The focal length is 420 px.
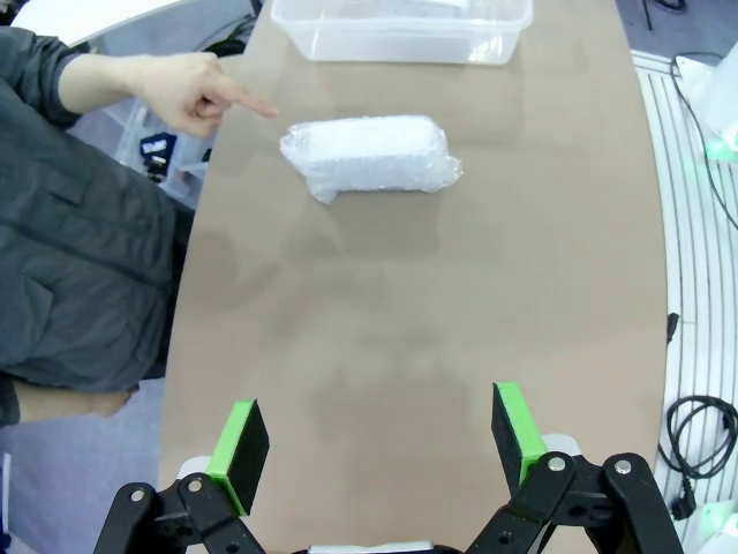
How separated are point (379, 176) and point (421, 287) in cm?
12.9

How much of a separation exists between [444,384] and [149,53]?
243.8cm

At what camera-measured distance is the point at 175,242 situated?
25.27 inches

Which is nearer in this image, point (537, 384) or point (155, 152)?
point (537, 384)

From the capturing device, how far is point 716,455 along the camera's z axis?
1.451 ft

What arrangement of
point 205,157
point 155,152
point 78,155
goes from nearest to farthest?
point 78,155 < point 205,157 < point 155,152

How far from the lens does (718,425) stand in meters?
0.469

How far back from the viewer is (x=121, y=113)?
1.720m

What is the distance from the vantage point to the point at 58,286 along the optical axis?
0.414m

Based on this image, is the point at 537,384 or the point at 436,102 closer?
the point at 537,384

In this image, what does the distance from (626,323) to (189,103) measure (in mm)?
513

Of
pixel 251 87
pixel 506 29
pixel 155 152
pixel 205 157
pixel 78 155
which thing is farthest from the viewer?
pixel 155 152

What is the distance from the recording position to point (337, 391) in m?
0.443

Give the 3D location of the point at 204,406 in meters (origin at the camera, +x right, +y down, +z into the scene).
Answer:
(-0.202, 0.148, 0.461)

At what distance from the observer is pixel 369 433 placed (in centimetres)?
42.9

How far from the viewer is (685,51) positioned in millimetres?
1394

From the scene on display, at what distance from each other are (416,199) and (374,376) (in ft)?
0.674

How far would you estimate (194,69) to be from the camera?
33.8cm

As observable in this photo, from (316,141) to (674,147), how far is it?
0.611 metres

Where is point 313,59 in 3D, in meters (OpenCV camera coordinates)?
(-0.085, -0.316, 0.531)

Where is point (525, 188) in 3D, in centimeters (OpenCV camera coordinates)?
(17.7, -11.0, 45.9)

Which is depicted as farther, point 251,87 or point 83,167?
point 251,87

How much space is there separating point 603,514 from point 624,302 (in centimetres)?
40.5
